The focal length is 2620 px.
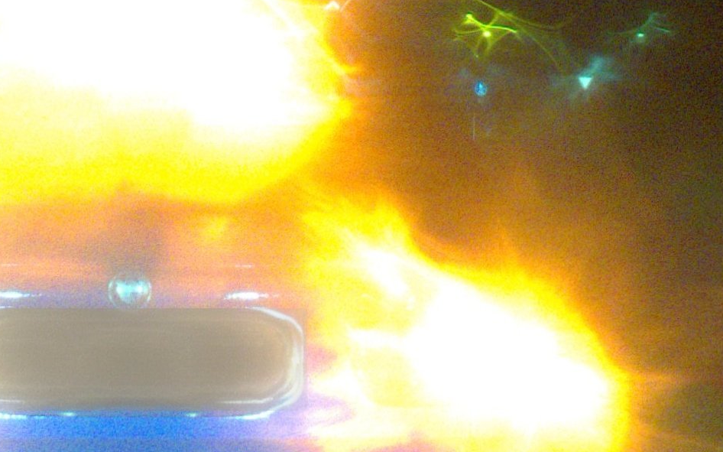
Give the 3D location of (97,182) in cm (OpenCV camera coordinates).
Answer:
(-53, -9, 526)

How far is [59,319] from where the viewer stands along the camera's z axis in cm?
528

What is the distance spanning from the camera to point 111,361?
17.3 feet

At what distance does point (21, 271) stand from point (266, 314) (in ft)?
1.64

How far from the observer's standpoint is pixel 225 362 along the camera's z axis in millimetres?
5239

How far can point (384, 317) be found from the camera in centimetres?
531

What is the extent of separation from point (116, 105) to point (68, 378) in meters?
0.56

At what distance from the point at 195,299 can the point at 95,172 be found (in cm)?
32

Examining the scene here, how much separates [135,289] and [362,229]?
470mm

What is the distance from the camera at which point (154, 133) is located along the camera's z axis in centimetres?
527

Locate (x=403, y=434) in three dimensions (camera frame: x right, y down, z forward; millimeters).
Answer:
(84, 419, 5327)

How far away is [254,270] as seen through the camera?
208 inches

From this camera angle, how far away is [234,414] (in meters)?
5.27

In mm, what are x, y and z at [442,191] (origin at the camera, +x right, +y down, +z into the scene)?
(165, -69, 5319)

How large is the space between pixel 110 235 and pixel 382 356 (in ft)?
1.97

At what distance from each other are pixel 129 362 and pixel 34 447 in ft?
0.85

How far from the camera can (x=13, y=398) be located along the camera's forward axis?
523cm

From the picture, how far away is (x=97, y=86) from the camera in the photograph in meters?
5.34
